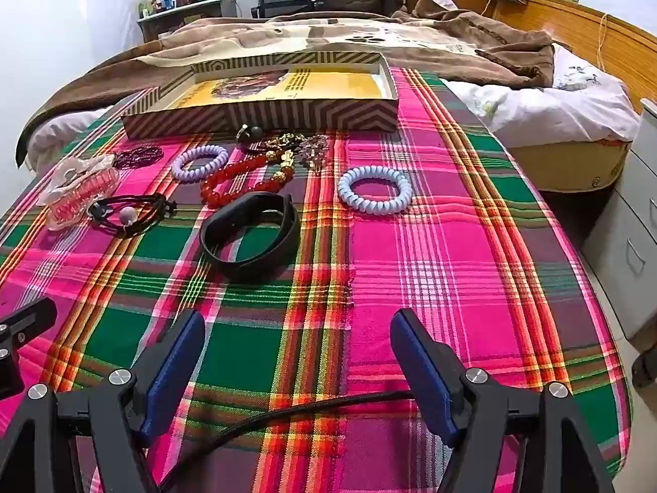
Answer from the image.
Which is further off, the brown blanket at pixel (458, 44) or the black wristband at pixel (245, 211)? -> It's the brown blanket.
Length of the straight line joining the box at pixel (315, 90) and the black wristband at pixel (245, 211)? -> Straight line: 26.2 centimetres.
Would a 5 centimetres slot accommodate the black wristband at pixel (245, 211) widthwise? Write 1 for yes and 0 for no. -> 0
